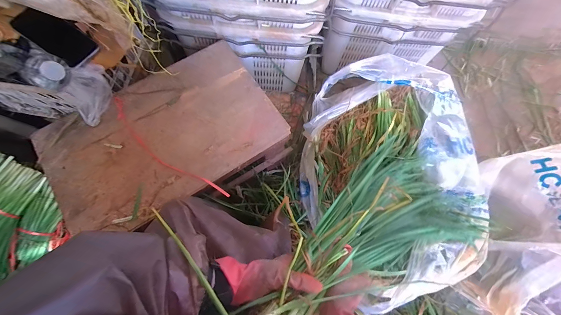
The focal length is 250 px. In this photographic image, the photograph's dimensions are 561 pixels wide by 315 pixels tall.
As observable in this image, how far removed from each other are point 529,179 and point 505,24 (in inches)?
36.43

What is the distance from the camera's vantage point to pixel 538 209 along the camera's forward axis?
0.698 m

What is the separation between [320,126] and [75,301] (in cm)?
56.3

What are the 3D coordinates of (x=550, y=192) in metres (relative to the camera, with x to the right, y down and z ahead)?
(0.742, 0.095, 0.694)

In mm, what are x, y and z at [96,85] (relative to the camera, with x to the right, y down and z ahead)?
(-399, -157, 549)

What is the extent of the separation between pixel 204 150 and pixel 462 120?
24.82 inches

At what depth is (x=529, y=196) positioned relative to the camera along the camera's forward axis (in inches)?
28.21

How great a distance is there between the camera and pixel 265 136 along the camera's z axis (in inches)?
22.98

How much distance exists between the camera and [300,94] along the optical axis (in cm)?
99.7

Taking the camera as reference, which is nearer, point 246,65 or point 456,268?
point 456,268

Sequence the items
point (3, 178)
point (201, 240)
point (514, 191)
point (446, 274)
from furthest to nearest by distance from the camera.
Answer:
point (514, 191) > point (3, 178) > point (446, 274) > point (201, 240)

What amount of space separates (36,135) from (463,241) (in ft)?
3.146

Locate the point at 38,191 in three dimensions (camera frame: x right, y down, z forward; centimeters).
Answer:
(-60.6, 8.4, 63.3)

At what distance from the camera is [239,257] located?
17.74 inches

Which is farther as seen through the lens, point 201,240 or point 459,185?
point 459,185

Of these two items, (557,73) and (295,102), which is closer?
(295,102)

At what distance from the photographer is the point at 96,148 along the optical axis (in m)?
0.548

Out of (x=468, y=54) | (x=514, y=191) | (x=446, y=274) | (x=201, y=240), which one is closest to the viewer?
(x=201, y=240)

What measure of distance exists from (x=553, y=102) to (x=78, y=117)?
1.676m

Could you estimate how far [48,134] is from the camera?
0.547 meters

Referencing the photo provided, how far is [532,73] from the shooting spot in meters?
1.106

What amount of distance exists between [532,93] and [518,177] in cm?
60.9

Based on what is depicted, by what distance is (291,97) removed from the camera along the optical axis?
0.986 meters
